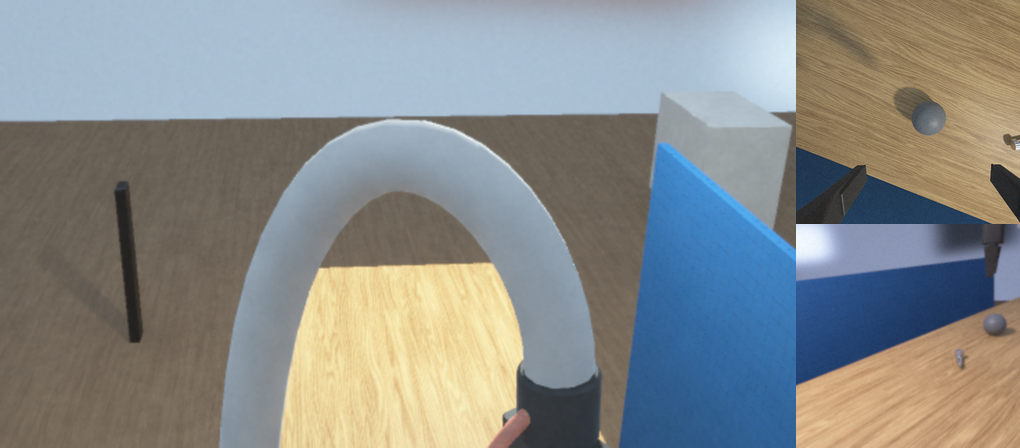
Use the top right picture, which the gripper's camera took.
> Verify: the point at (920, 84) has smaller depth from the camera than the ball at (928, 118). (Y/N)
N
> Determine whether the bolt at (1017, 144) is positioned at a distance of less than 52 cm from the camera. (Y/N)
Y
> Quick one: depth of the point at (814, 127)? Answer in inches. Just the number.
13.2
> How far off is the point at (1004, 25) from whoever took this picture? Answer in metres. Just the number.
0.226
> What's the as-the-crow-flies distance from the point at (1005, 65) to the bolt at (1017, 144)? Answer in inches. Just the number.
6.3
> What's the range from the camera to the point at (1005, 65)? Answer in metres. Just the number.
0.240
